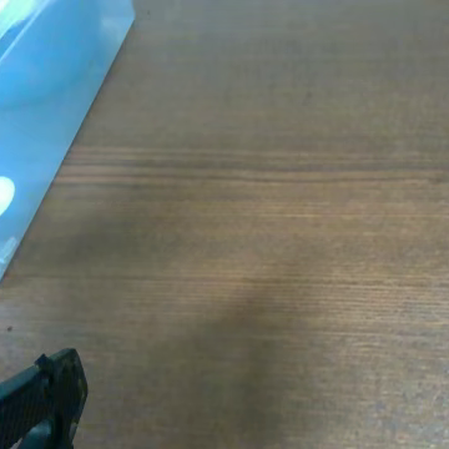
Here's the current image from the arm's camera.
Report the distance the container @ 6,101 lies ahead of the fingertips along the gripper's heading. In millimetres, please.
around 160 mm
what sideways move puts the gripper in line with the container @ 6,101? In millimetres, please.
154 mm left
